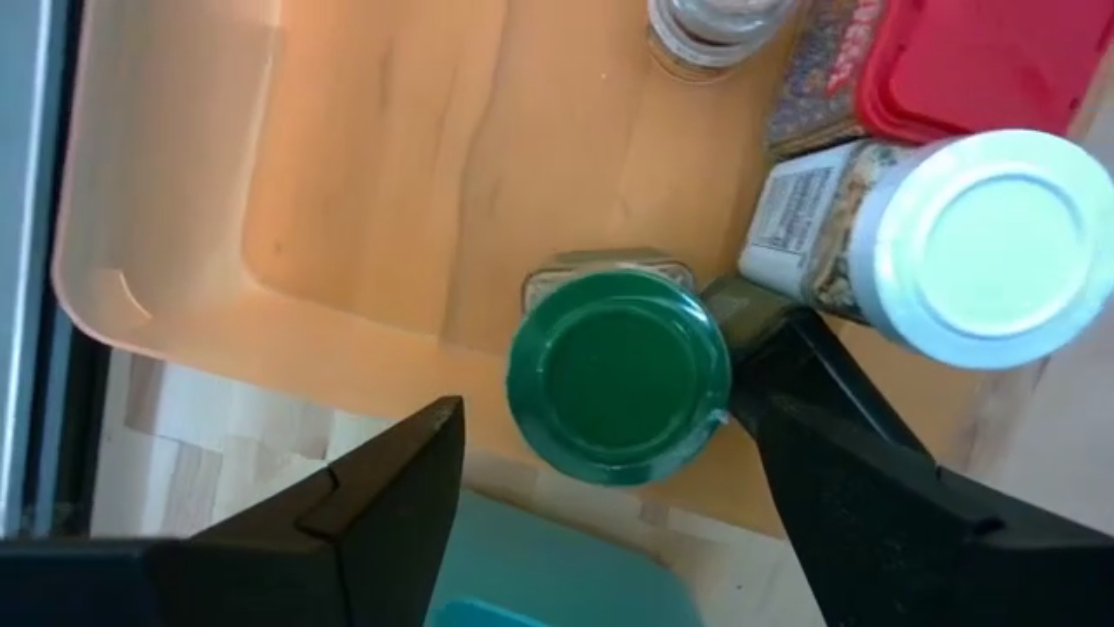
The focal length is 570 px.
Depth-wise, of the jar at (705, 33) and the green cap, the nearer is the green cap.
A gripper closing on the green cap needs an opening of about 4.3 centimeters.
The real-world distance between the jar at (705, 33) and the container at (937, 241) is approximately 9.2 centimeters.
